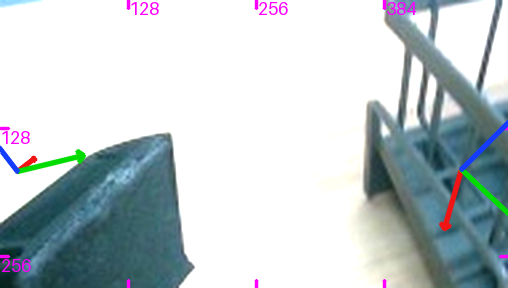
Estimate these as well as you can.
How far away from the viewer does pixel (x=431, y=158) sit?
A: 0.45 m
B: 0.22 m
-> B
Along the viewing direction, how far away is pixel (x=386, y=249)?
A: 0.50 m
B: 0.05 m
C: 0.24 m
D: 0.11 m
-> C
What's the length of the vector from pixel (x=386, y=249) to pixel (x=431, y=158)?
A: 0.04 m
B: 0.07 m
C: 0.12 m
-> A
